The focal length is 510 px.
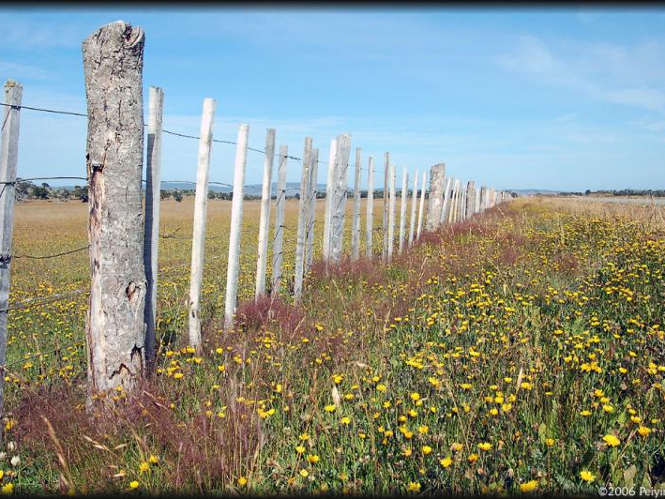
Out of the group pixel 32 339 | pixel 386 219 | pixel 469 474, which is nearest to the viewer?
pixel 469 474

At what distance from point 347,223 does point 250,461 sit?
2416 centimetres

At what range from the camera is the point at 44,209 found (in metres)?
48.2

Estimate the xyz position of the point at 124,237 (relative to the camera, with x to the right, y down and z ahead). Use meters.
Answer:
(-1.53, -0.09, 3.72)

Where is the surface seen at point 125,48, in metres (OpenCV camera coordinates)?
(-1.50, -1.45, 3.66)

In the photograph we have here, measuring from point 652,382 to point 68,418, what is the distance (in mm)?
3999

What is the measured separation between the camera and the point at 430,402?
125 inches

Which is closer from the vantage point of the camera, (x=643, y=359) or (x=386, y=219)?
(x=643, y=359)

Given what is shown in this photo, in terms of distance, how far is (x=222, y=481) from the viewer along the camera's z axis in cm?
267

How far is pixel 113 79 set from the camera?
363 cm

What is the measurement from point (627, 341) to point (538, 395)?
1.48m

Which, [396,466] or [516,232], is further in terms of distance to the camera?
[516,232]

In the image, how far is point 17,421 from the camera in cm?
350

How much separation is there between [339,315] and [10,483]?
3504 millimetres

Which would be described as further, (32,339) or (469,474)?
(32,339)

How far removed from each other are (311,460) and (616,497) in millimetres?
1449

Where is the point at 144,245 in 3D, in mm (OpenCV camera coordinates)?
(-1586, -35, 4283)

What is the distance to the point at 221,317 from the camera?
5.90 meters

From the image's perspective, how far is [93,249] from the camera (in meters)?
3.72

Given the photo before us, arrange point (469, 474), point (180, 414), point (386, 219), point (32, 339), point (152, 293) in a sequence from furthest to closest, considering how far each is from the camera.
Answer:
point (386, 219) → point (32, 339) → point (152, 293) → point (180, 414) → point (469, 474)

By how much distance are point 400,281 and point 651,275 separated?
3128 mm

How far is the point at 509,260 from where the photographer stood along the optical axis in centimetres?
805

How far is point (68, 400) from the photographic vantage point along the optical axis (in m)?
3.69
